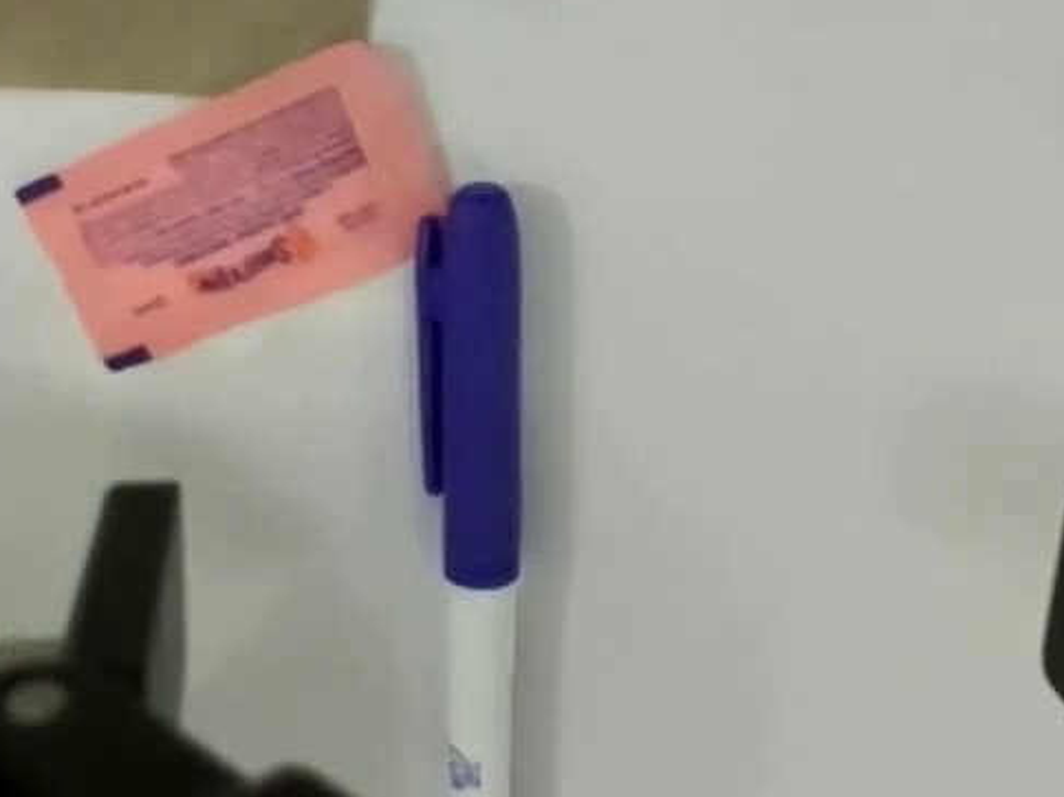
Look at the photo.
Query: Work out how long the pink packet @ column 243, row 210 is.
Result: ~0.062 m
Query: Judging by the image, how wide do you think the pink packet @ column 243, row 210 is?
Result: ~0.034 m
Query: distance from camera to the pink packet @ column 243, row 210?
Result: ~0.250 m
